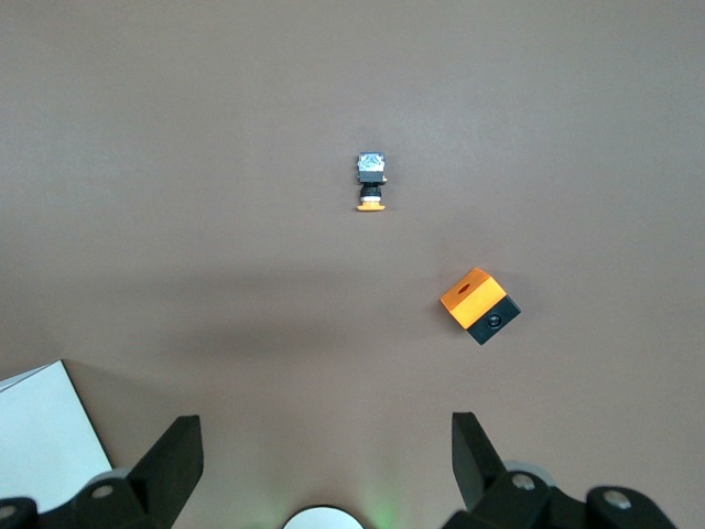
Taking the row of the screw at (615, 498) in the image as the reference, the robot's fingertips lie above it.
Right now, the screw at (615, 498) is 4 inches from the gripper tips.
